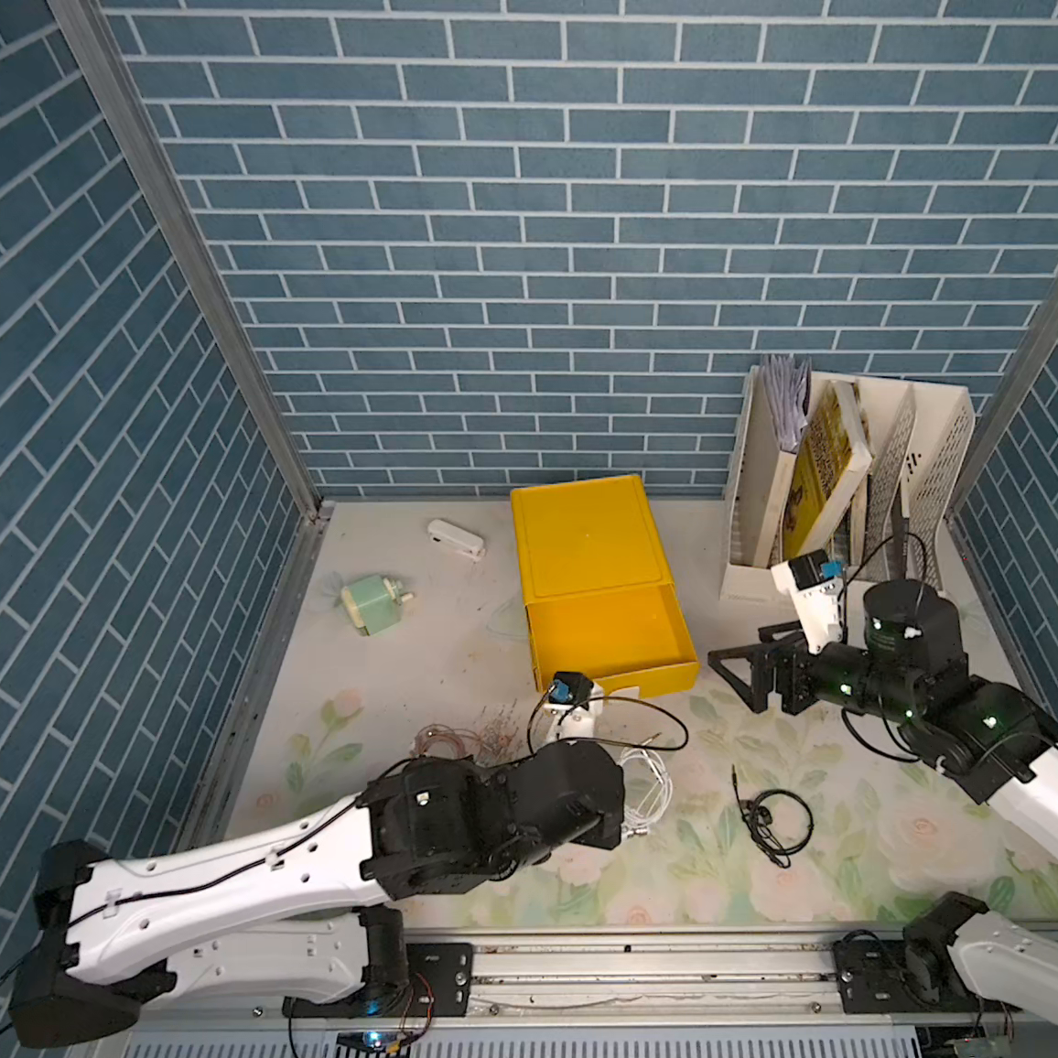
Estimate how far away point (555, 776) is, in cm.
46.4
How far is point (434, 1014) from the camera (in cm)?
72.5
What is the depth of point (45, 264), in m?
0.684
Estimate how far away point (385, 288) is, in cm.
95.6
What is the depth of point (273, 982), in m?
0.557
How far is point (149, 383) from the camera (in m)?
0.840
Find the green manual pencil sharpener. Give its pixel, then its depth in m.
(374, 601), 0.997 m
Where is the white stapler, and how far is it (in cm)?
(442, 533), 115.1 cm
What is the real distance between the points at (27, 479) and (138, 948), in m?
0.490
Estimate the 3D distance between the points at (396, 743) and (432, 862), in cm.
52.3
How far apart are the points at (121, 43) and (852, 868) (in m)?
1.271
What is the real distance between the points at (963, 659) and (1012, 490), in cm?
69.6
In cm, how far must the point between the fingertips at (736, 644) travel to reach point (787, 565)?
12.2
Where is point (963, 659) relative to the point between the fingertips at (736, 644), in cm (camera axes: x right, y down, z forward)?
15.1, -1.0, -17.4
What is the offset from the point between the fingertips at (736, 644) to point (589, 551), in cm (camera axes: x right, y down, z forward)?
-16.0, -10.2, 15.4
